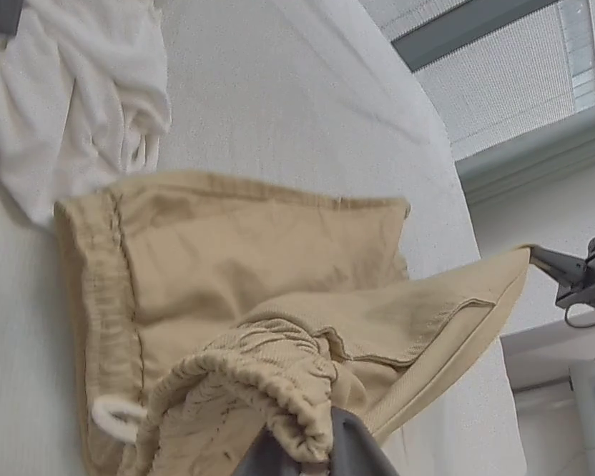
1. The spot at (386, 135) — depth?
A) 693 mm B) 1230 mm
A
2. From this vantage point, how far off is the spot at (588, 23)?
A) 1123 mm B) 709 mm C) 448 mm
A
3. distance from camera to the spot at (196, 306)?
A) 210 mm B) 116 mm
A
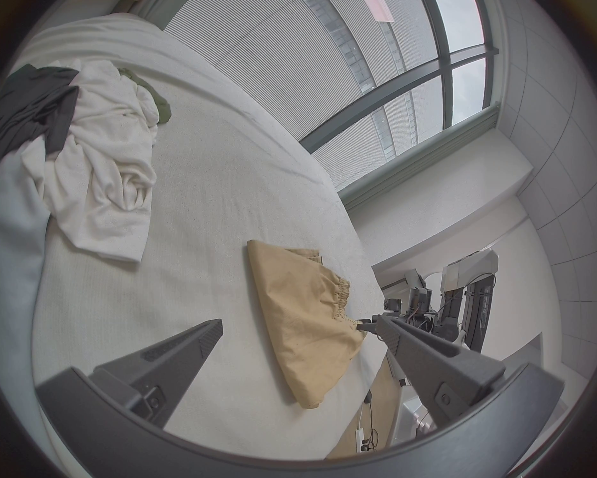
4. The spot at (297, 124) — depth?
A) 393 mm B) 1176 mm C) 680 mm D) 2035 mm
B
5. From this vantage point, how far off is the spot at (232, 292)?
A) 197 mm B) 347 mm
A
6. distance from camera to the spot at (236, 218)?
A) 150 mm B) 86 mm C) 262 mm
C
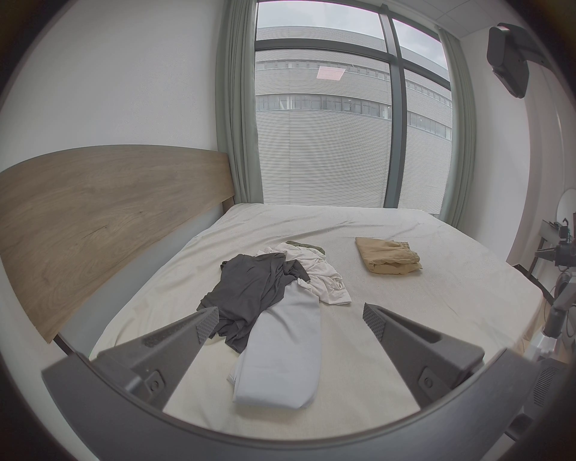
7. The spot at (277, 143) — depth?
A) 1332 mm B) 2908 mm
A
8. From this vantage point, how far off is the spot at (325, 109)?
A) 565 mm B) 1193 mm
B
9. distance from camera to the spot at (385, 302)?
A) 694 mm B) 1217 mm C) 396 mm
C
